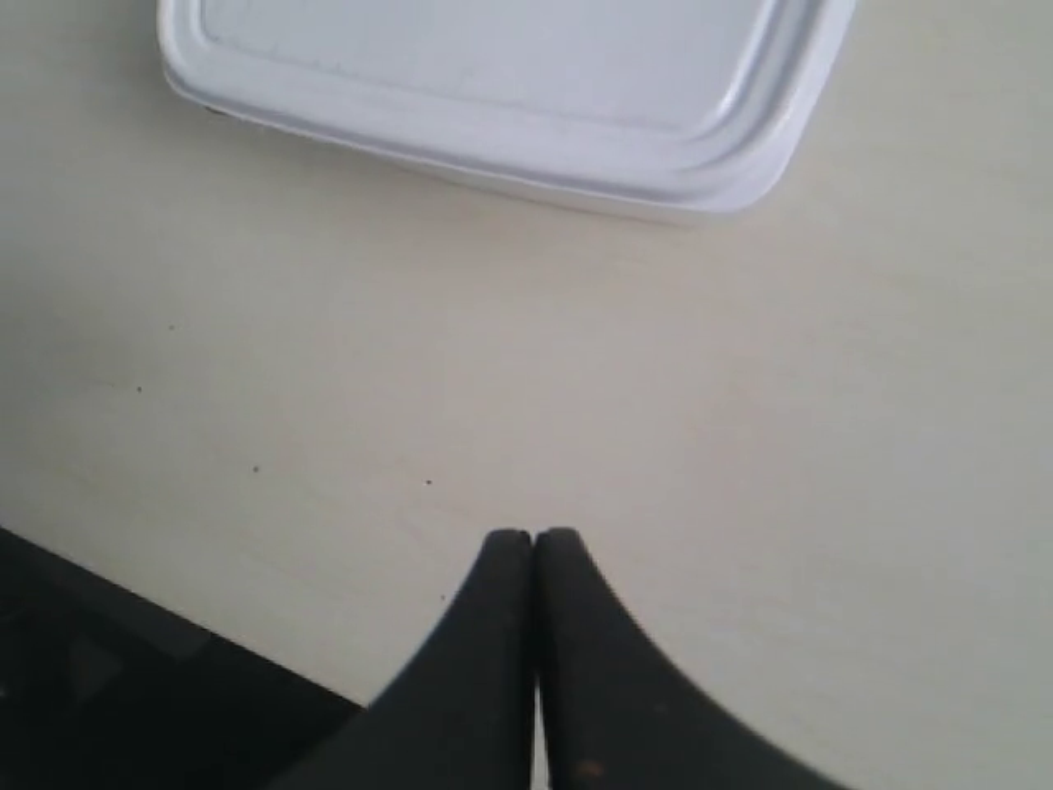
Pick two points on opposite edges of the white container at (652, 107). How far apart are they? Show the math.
Actual span ≈ 15.9 cm
Edge pixels: (219, 109), (811, 109)
Span in pixels = 811 - 219 = 592 px
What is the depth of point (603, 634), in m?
0.086
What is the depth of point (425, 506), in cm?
27.1
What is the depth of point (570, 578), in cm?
9.9
